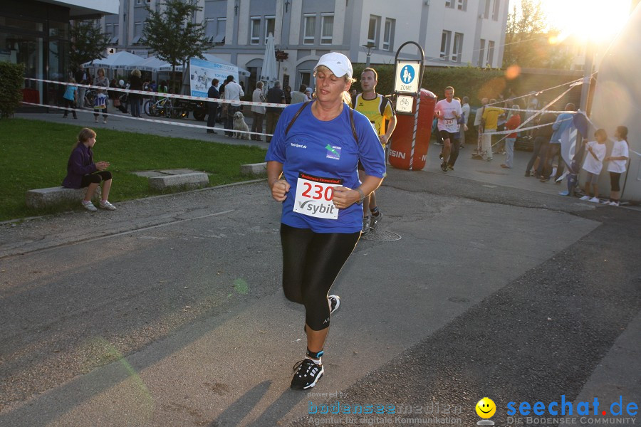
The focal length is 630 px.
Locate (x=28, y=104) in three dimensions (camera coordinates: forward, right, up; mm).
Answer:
(23391, -10883, 4043)

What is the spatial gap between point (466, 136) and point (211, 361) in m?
24.7

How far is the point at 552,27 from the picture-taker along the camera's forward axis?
58.3 metres

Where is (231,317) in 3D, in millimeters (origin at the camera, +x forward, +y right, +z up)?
(4922, -700, -812)

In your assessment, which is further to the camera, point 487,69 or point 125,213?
point 487,69

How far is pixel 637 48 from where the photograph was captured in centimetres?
1196

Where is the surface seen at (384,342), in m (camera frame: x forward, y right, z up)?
(4.56, 0.46, -0.94)

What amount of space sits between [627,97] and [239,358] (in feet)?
35.9

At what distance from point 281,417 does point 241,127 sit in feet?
55.1

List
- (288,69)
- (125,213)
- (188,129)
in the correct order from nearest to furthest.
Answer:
1. (125,213)
2. (188,129)
3. (288,69)

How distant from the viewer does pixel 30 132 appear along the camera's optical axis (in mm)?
15969

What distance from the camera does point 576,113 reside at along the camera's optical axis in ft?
44.4

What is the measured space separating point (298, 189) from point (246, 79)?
138 ft

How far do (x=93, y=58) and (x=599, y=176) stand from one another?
4178 centimetres

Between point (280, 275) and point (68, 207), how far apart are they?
363 centimetres

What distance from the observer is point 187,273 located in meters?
5.97

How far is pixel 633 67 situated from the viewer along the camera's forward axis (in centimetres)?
1207

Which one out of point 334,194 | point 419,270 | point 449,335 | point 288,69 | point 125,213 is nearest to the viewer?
point 334,194

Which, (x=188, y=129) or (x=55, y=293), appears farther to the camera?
(x=188, y=129)

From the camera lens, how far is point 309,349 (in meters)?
3.90

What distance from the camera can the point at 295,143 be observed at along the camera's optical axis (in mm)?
3807

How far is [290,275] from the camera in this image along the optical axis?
384cm

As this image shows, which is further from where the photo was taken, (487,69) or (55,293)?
(487,69)
